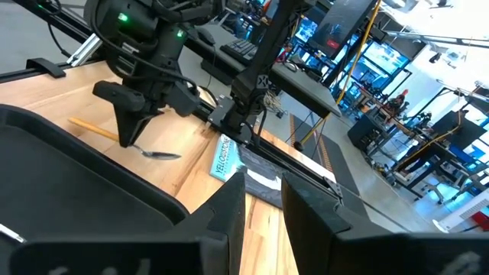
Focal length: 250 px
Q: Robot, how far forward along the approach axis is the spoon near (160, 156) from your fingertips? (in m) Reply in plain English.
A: Projected onto the approach axis, the distance from the fingertips to the spoon near (160, 156) comes to 0.333 m.
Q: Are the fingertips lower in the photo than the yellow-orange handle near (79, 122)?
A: Yes.
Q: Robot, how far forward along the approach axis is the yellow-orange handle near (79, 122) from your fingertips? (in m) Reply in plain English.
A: Projected onto the approach axis, the distance from the fingertips to the yellow-orange handle near (79, 122) comes to 0.304 m.
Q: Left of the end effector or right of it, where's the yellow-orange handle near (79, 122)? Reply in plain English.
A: The side of the gripper that the yellow-orange handle near (79, 122) is on is the left.
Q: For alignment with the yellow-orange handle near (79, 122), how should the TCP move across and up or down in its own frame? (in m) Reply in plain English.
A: The alignment correction needed for the yellow-orange handle near (79, 122) in the gripper's own frame is 0.291 m left and 0.065 m down.
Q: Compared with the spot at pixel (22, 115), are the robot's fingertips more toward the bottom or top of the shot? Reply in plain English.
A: The robot's fingertips are closer to the bottom edge than the spot at pixel (22, 115).
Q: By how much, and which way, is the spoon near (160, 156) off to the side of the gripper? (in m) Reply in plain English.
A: Lining my fingers up with the spoon near (160, 156) takes a sideways move of 0.168 m left.
